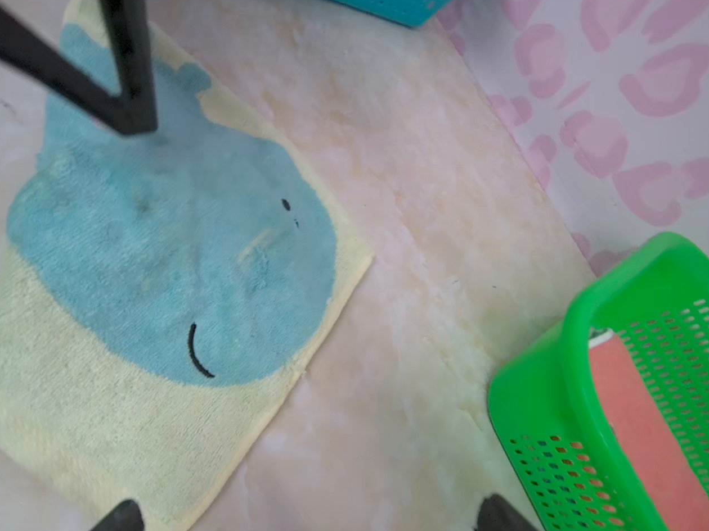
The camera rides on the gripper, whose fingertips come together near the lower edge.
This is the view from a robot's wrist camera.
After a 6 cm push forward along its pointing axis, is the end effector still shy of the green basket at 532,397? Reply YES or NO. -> YES
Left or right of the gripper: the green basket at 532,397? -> right
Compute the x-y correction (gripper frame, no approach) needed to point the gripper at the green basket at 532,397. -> right: 14.9 cm; down: 7.5 cm
